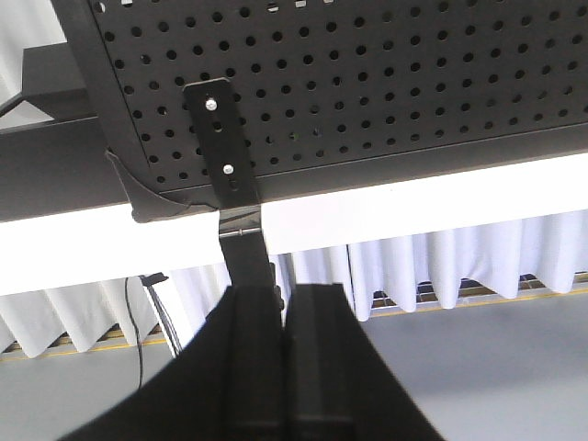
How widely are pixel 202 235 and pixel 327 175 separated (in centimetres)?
10.0

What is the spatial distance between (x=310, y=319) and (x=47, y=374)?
1.516 m

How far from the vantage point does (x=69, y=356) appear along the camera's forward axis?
1.390 m

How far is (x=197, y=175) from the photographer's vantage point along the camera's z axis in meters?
0.322

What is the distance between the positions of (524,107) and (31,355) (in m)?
1.509

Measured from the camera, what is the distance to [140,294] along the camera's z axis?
4.313ft

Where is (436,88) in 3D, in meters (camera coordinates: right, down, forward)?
(0.099, -0.073, 0.294)

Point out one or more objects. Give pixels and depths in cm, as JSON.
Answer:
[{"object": "black mounting bracket", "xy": [223, 138], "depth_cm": 30.2}]

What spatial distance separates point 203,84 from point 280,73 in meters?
0.049

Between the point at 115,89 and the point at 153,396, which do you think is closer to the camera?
the point at 153,396

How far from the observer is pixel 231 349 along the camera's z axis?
8.6 centimetres

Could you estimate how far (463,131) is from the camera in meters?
0.309

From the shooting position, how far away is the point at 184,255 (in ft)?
1.071

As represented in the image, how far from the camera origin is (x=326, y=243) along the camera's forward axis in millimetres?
323

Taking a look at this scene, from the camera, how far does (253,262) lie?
32.1cm

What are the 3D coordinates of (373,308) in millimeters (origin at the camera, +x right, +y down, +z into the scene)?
(263, 315, 1335)

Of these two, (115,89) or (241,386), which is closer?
(241,386)

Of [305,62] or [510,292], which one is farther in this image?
[510,292]
